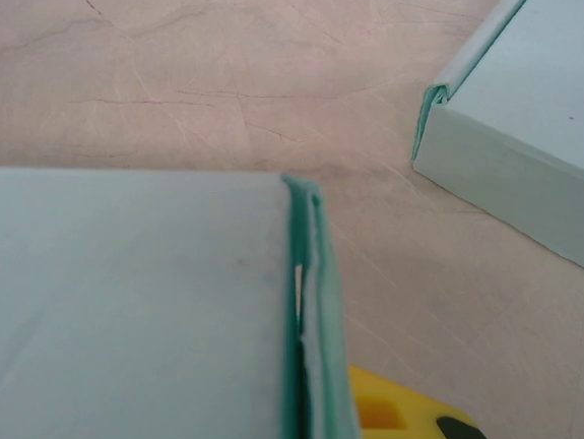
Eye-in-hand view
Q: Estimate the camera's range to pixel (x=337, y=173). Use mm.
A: Approximately 162 mm
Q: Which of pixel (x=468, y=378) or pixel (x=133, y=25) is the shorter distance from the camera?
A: Pixel (x=468, y=378)
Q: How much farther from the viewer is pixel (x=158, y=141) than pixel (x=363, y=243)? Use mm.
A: Approximately 29 mm
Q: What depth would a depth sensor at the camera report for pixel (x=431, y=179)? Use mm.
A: Approximately 156 mm
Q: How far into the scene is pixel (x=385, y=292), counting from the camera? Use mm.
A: Approximately 139 mm
